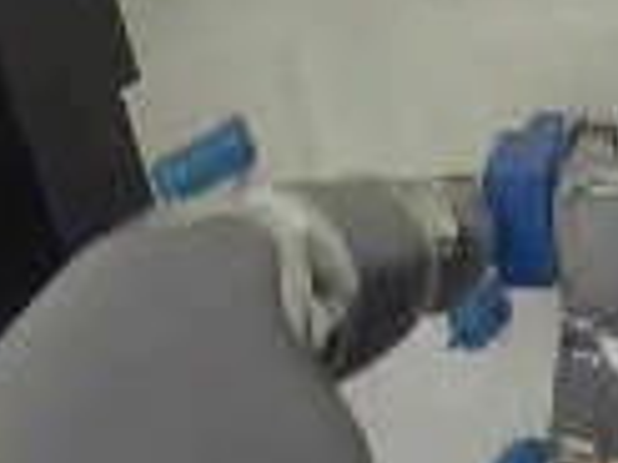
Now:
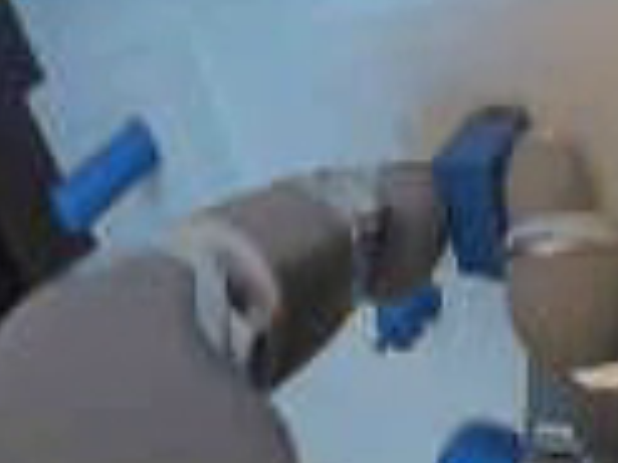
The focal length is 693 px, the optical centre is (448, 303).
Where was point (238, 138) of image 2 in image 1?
[330, 144]
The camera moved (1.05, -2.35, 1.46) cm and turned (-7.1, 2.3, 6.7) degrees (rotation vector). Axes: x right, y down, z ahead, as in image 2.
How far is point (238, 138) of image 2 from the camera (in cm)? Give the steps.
Same point in image 1: (330, 144)
Lens distortion: too large to triangulate
Depth ≈ 20.3 cm
